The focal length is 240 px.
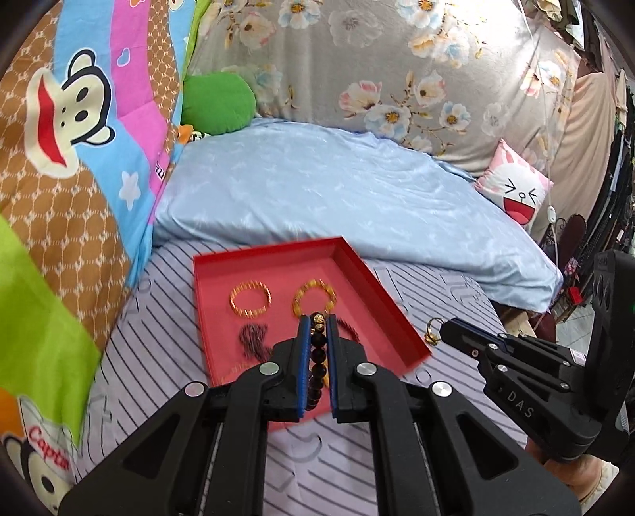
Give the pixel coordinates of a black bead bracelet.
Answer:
(318, 357)

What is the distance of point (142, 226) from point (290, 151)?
52.6 centimetres

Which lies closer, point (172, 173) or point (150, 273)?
point (150, 273)

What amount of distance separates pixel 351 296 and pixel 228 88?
0.910 metres

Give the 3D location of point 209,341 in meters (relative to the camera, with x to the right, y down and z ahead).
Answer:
(-0.132, 0.102, 0.266)

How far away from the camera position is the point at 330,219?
466 millimetres

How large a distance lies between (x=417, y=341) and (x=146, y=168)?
504mm

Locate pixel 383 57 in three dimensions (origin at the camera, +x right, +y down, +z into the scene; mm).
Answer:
(278, -840, 740)

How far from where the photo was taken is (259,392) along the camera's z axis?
0.220 ft

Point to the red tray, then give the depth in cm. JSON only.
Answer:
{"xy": [396, 313], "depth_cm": 30.8}

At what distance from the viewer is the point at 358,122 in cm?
100.2

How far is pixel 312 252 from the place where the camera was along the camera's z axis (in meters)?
0.399

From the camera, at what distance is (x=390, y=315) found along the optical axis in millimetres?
318

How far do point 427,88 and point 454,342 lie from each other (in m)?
1.130

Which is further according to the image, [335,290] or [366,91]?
[366,91]

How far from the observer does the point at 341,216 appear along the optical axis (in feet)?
1.584

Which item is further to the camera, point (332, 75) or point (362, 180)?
point (332, 75)

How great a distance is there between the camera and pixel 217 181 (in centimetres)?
48.8

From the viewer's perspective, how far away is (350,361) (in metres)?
0.086

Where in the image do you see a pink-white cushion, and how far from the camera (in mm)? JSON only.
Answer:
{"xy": [516, 191], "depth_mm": 835}
